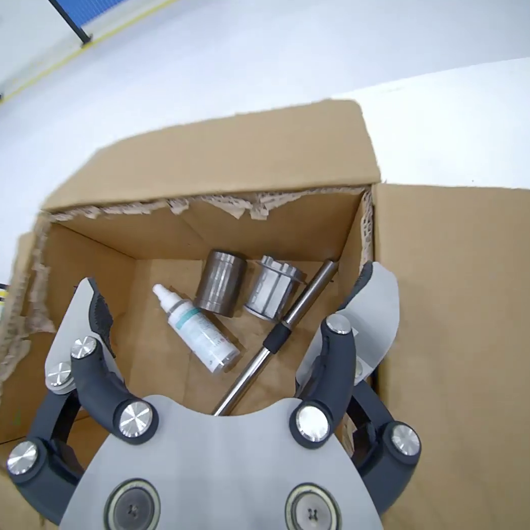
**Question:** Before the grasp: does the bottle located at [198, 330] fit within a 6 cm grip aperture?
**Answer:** yes

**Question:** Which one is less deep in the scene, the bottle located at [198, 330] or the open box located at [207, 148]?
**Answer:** the open box

